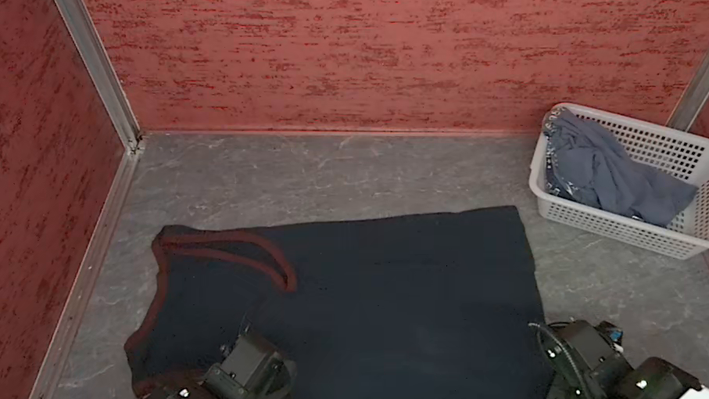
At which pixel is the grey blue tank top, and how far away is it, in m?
(581, 163), 1.038 m
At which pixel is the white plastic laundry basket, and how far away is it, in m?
(606, 177), 1.045 m
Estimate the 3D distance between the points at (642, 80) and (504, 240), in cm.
45.5
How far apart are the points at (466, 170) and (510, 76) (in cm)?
21.0
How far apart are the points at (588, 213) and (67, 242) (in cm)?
94.3
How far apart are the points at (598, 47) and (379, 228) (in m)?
0.554
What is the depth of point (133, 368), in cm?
88.9
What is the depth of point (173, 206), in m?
1.113
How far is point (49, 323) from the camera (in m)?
0.984
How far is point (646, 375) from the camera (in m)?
0.604
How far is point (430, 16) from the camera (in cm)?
104.3
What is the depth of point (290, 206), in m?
1.118
